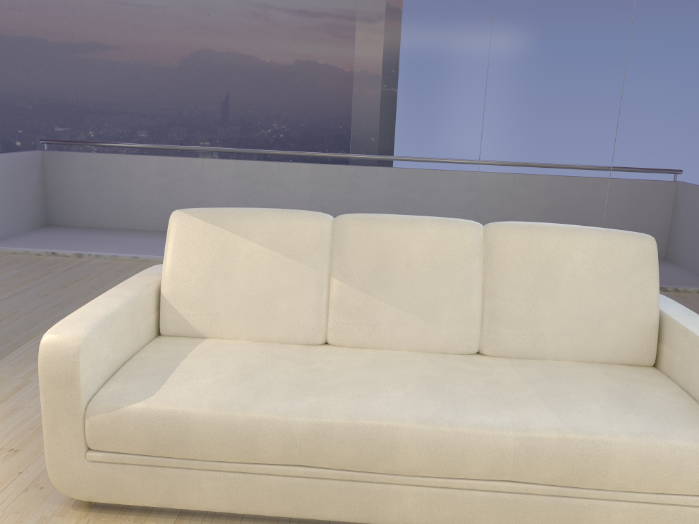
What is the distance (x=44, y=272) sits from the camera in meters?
4.50

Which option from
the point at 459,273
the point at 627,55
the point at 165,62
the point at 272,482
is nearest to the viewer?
the point at 272,482

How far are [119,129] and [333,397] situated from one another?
7976 millimetres

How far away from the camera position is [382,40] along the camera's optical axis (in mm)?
4491

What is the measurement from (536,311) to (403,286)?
1.61 feet

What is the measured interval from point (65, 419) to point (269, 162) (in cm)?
430

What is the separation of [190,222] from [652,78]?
373 centimetres

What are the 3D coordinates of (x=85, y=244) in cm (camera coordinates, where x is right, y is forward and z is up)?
(-232, 531, 15)

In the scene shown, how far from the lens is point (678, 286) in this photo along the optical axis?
4773mm

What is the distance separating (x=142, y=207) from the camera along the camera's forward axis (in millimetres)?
6021

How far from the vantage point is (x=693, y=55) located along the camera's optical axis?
4.39 meters

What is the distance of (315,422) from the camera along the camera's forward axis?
1.75 metres

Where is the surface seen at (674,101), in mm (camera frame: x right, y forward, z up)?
(2398, 4463, 1185)

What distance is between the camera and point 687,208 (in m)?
4.63

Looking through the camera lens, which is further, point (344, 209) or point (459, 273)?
point (344, 209)

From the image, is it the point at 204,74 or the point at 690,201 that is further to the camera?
the point at 204,74

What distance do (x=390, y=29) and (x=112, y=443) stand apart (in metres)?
3.64

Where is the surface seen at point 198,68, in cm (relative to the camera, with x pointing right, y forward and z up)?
(-230, 925, 296)

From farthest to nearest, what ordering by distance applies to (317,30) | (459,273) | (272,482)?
(317,30) > (459,273) > (272,482)

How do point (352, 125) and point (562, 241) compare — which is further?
point (352, 125)

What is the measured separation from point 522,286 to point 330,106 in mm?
9091

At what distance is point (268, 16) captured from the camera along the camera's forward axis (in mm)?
9740

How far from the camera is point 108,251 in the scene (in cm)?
510
